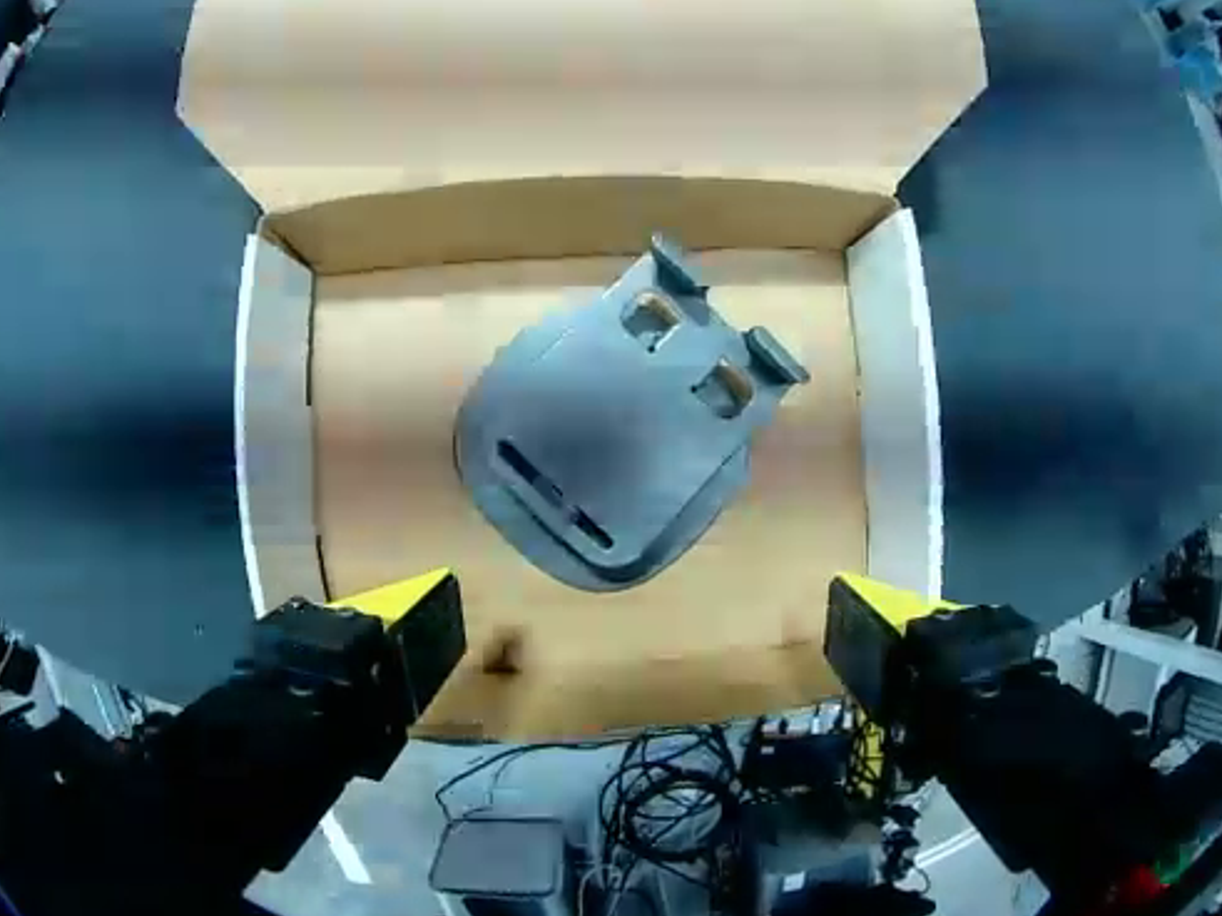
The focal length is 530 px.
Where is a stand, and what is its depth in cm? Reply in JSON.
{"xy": [606, 444], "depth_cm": 13.6}
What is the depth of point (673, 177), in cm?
13.1
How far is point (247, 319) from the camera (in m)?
0.124
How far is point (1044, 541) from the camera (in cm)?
17.9
